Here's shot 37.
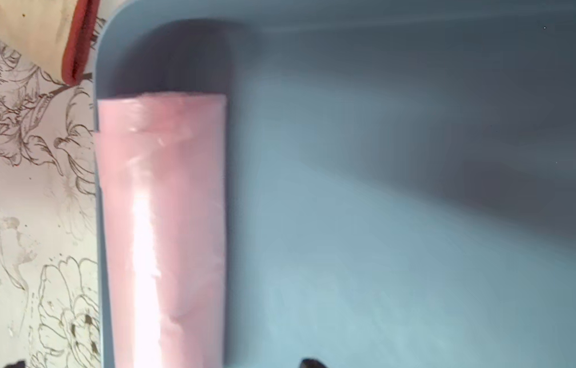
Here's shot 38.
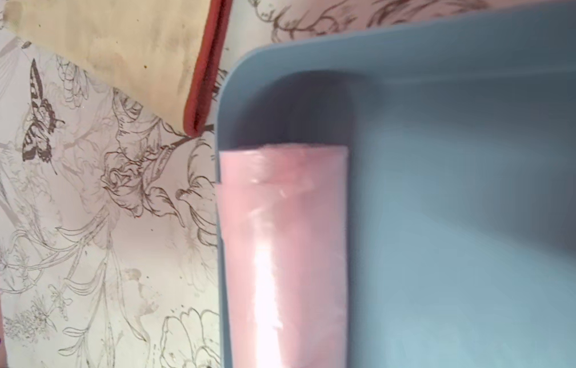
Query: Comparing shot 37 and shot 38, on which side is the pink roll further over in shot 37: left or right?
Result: Left
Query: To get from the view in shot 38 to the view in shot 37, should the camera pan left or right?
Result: Right
